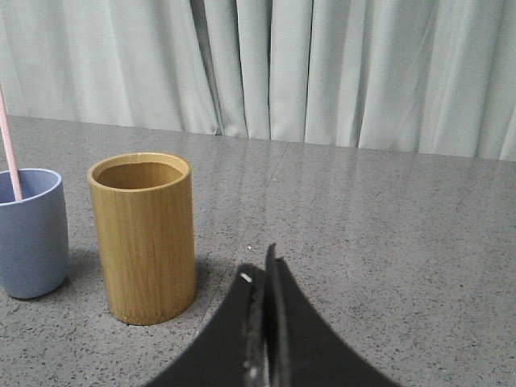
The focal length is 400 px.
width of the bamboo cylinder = 8 cm
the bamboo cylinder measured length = 15 cm
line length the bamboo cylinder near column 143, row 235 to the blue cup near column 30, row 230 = 11 cm
